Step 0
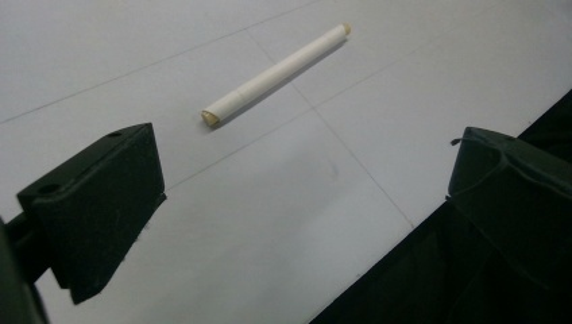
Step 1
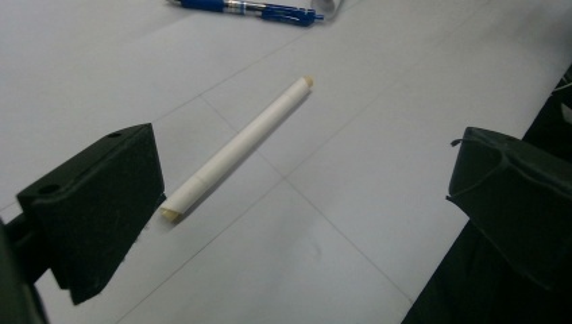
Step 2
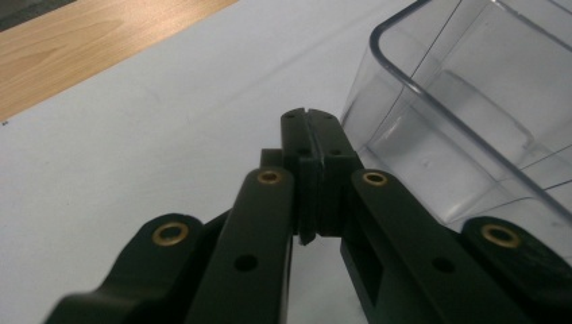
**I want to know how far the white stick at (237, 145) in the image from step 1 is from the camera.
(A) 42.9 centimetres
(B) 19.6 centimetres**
(B) 19.6 centimetres

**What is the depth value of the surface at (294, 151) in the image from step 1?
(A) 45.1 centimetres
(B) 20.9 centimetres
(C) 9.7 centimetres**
(B) 20.9 centimetres

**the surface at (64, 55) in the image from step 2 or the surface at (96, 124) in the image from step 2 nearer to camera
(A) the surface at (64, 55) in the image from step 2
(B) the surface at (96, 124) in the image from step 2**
(B) the surface at (96, 124) in the image from step 2

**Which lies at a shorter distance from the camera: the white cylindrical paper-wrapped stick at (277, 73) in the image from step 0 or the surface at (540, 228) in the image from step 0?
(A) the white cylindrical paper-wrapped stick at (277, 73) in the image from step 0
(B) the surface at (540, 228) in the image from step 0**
(B) the surface at (540, 228) in the image from step 0

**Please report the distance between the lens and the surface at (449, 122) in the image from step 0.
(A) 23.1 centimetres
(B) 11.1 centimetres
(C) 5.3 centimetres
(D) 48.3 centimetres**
(A) 23.1 centimetres

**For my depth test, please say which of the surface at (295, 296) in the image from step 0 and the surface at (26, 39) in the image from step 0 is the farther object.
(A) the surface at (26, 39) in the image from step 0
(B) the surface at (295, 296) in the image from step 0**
(A) the surface at (26, 39) in the image from step 0

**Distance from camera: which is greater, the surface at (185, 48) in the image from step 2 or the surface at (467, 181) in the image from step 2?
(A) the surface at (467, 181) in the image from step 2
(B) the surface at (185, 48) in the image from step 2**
(B) the surface at (185, 48) in the image from step 2

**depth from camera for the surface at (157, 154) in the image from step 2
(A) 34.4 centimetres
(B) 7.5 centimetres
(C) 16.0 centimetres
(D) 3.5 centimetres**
(C) 16.0 centimetres

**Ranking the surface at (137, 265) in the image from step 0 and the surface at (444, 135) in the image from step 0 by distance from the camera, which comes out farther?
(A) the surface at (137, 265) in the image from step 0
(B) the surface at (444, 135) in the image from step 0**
(B) the surface at (444, 135) in the image from step 0

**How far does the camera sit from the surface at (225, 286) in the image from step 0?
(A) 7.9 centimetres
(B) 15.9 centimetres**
(B) 15.9 centimetres

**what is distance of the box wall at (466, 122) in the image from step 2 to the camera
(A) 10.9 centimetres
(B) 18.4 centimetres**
(B) 18.4 centimetres

